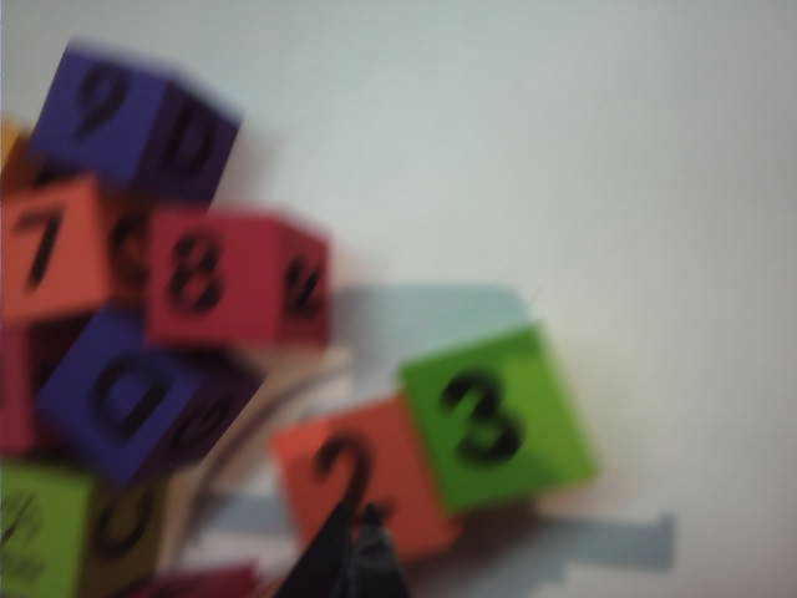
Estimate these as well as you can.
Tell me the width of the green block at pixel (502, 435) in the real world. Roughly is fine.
2 inches
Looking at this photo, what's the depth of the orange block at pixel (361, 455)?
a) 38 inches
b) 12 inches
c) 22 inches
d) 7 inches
d)
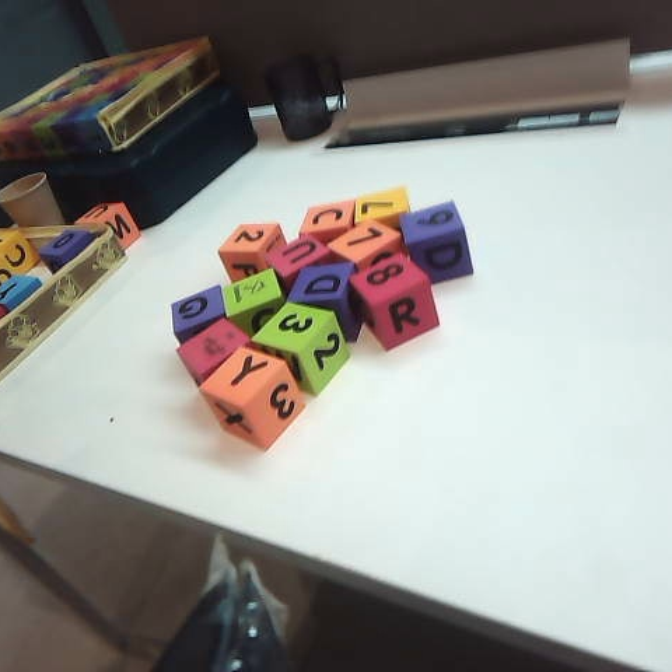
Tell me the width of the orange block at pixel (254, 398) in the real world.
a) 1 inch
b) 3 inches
b)
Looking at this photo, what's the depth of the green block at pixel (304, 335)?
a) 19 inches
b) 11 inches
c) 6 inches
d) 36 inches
a)
